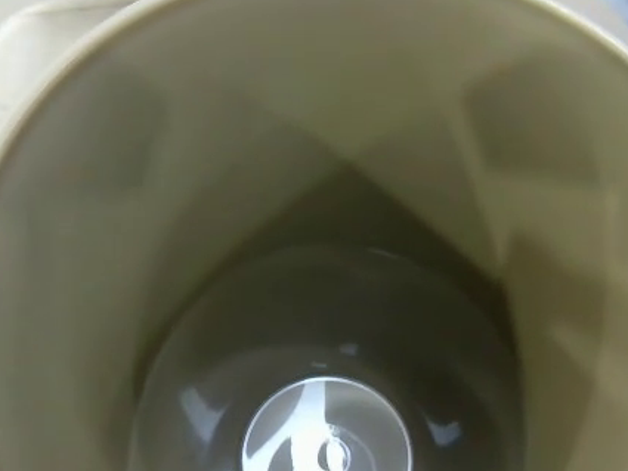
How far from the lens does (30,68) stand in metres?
0.28

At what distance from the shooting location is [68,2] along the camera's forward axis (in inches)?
13.05

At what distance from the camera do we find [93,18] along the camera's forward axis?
0.30m

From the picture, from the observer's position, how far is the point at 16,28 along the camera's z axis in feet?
1.03

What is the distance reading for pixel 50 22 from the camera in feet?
0.98
